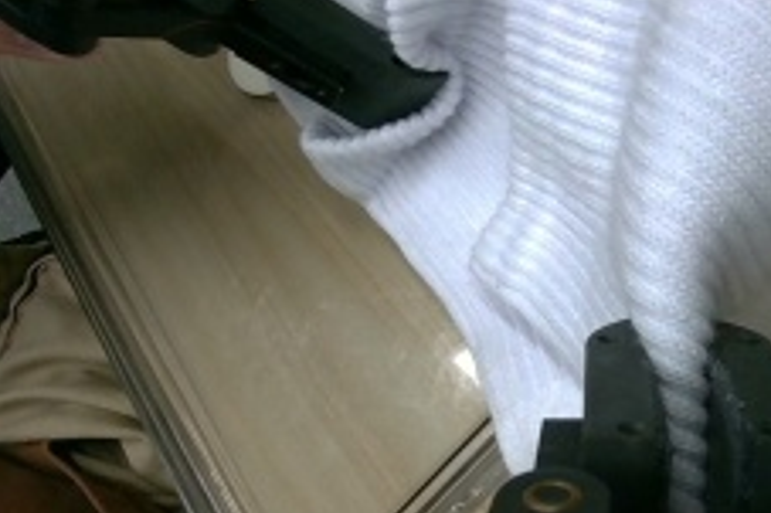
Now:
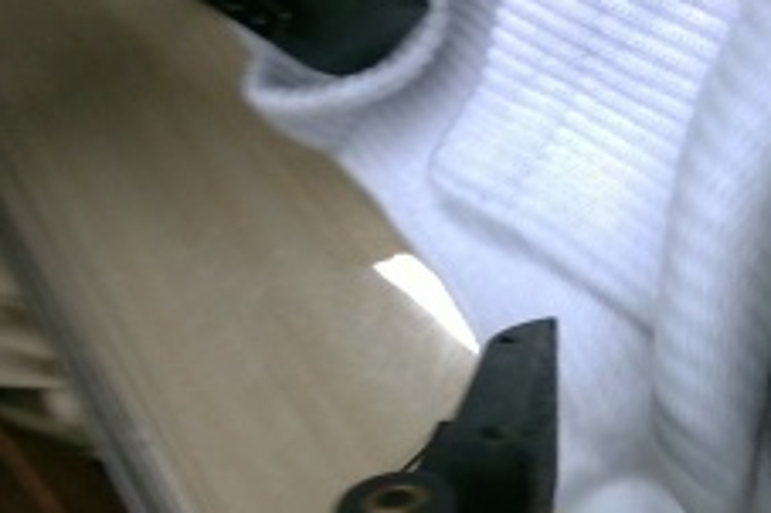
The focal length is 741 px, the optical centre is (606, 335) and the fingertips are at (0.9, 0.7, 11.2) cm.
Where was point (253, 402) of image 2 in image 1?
[300, 435]
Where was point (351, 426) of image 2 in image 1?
[384, 450]
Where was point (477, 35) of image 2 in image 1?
[486, 95]
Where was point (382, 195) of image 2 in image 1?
[406, 248]
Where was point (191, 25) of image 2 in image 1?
[249, 118]
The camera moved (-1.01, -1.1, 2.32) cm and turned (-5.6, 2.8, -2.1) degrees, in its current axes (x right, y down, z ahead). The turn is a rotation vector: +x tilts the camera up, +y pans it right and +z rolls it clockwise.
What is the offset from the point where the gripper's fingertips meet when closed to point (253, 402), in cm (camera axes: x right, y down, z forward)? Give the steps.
Match in image 1: (300, 435)
Lens distortion: small
Without the rotation = (300, 435) rotated by (5.6, -2.8, 2.1) degrees = (257, 351)
Parallax in y = 351 - 402 = -51 px
Pixels from centre = 351 - 335 = 16 px
Depth = (focal length · move down - pixels from centre · move ahead) / parallax = (741 · (-1.1) - 16 · 2.32) / (-51) = (-815.1 - 37.12) / (-51) = -852.22 / (-51) = 16.7 cm
Right of the camera = (x - centre x) · depth / focal length = (253 - 606) · 16.7 / 741 = -8.0 cm
Down from the camera = (y - centre y) · depth / focal length = (402 - 335) · 16.7 / 741 = 1.5 cm
Offset = (right, down, depth) - fingertips = (-8.0, 1.5, 16.7) - (0.9, 0.7, 11.2) = (-8.9, 0.8, 5.5) cm
If I closed now, would that point be between the fingertips? no
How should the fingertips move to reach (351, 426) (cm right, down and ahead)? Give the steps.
Match in image 1: (384, 450)
Lens distortion: small
Without the rotation = (384, 450) rotated by (5.6, -2.8, 2.1) degrees = (344, 369)
Parallax in y = 369 - 426 = -57 px
Pixels from centre = 369 - 335 = 34 px
Depth = (focal length · move down - pixels from centre · move ahead) / parallax = (741 · (-1.1) - 34 · 2.32) / (-57) = (-815.1 - 78.88) / (-57) = -893.98 / (-57) = 15.7 cm
Right of the camera = (x - centre x) · depth / focal length = (351 - 606) · 15.7 / 741 = -5.4 cm
Down from the camera = (y - centre y) · depth / focal length = (426 - 335) · 15.7 / 741 = 1.9 cm
Offset = (right, down, depth) - fingertips = (-5.4, 1.9, 15.7) - (0.9, 0.7, 11.2) = (-6.3, 1.2, 4.5) cm
If I closed now, would that point be between the fingertips? no
